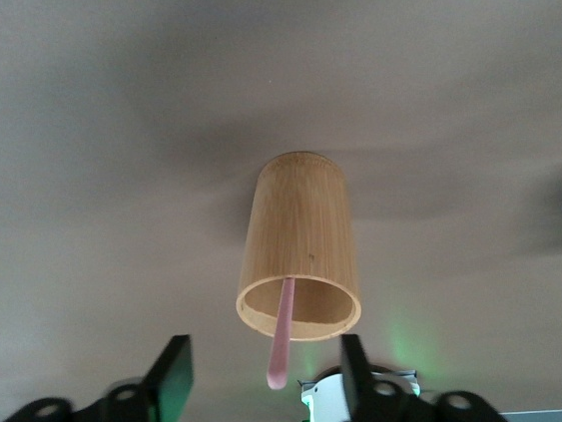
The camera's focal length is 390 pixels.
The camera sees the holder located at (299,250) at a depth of 10 inches.
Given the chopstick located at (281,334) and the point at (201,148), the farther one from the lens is the point at (201,148).
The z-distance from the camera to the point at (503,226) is 15 inches.
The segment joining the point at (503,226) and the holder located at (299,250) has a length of 9 inches.
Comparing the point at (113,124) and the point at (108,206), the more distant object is the point at (108,206).
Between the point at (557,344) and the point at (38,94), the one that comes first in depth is the point at (38,94).
